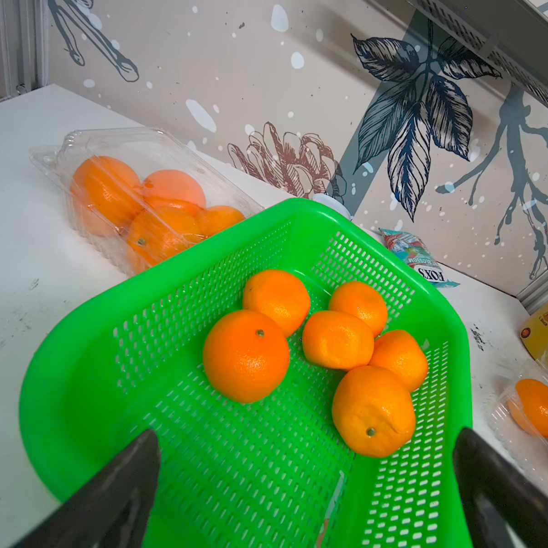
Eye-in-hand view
The horizontal offset in the image from the tool tip to the orange near (x=246, y=355) is 4.6 centimetres left.
The horizontal offset in the image from the tool tip to the green tray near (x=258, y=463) is 3.7 centimetres left.
Along where the gripper points, the separation between its tips and the green tray is 9.6 centimetres.
Only counting the approach direction, the orange near (x=246, y=355) is forward of the fingertip plane by 13.1 centimetres.
